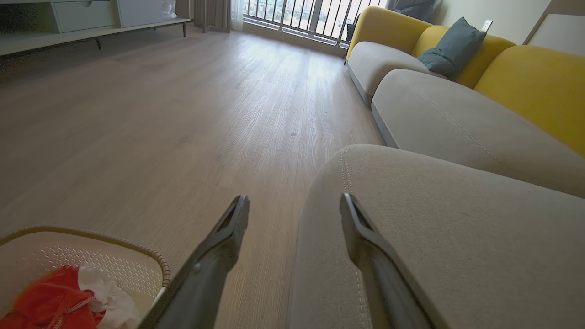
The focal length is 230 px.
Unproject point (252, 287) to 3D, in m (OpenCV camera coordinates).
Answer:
(-0.091, 0.279, 0.516)

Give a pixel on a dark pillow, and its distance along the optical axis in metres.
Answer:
[449,46], 1.469 metres

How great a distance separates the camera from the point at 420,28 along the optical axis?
6.943 ft

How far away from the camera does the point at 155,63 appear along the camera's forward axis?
1.471m

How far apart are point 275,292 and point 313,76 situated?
187.7cm

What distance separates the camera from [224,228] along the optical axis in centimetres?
8.6

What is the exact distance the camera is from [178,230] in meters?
0.585

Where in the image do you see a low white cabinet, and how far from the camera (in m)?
(68, 23), 1.042 m

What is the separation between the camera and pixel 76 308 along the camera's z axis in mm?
341

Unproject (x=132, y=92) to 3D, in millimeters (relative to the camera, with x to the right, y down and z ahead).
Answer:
(-792, -359, 1110)

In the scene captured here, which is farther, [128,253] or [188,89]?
[188,89]

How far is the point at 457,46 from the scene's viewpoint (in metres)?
1.404

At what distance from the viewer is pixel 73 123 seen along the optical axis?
833mm

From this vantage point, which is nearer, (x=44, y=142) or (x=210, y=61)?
(x=44, y=142)

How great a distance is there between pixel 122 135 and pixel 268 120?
24.50 inches

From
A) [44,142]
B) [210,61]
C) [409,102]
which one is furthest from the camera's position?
[210,61]

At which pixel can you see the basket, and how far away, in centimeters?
(91, 256), 38.8 centimeters

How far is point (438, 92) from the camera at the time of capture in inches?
38.38

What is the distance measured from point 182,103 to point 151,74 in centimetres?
42.5

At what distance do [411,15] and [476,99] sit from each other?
88.94 inches

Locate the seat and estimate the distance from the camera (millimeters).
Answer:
[457, 238], 258 millimeters
